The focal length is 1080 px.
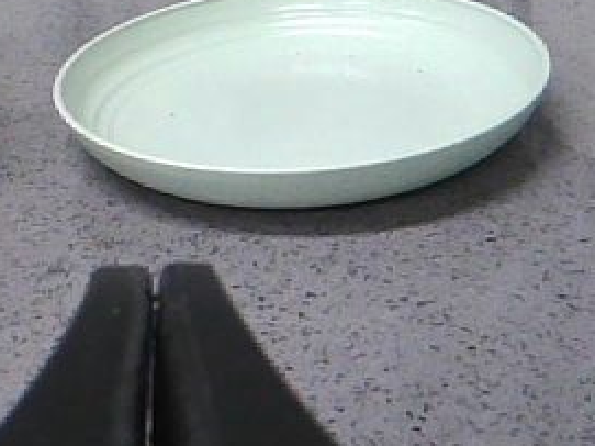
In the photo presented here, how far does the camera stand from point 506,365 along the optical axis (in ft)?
1.053

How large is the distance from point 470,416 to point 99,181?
0.185 metres

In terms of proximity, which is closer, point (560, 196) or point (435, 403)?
point (435, 403)

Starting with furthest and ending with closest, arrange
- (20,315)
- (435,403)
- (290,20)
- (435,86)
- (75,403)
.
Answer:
(290,20) > (435,86) > (20,315) > (435,403) > (75,403)

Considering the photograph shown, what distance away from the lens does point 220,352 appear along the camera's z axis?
98 mm

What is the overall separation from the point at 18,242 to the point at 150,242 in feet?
0.160

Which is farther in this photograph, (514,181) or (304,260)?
(514,181)

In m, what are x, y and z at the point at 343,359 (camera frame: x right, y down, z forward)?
(0.012, 0.038, 0.325)

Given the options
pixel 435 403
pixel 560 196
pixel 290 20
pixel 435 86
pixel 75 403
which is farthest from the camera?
pixel 290 20

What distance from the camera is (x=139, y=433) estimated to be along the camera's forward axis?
8.7cm

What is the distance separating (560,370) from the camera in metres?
0.319

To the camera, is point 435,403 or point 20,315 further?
point 20,315

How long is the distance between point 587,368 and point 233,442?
250mm

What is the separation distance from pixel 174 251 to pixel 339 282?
5.9 centimetres

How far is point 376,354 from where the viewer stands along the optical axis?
0.326m

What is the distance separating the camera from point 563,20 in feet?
1.805

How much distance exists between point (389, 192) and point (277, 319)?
0.067 metres

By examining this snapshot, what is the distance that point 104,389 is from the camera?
90mm

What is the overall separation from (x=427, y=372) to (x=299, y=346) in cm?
3.7

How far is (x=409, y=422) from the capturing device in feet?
0.990

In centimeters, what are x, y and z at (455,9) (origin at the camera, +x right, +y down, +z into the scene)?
(7.0, -9.5, 49.0)

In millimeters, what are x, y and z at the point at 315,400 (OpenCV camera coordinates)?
(4, 48, 310)

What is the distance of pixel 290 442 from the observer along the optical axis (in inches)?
3.36
